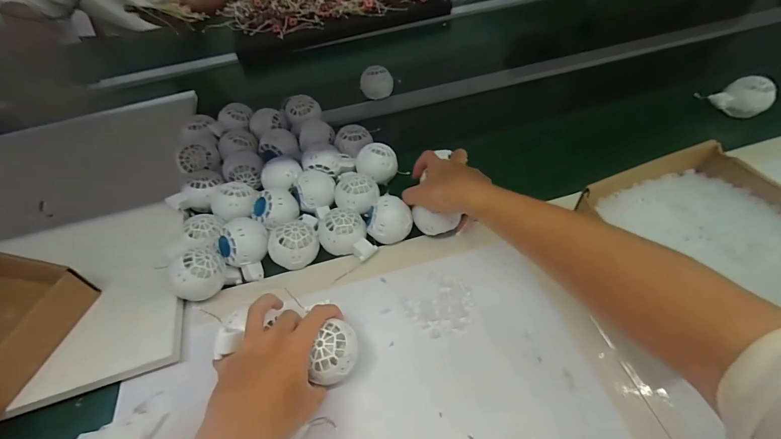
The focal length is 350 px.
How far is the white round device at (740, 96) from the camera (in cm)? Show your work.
Edges: (693, 95), (777, 89)
True span ~ 13.9 cm
Span in pixels = sqrt((777 - 693)**2 + (95 - 89)**2) = 84 px
Distance from the camera = focal length * true span / span in pixels = 350 * 13.9 / 84 = 57.9 cm
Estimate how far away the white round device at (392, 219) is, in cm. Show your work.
Edges: (387, 194), (387, 244)
True span ~ 6.8 cm
Span in pixels = 244 - 194 = 50 px
Distance from the camera = focal length * true span / span in pixels = 350 * 6.8 / 50 = 47.6 cm
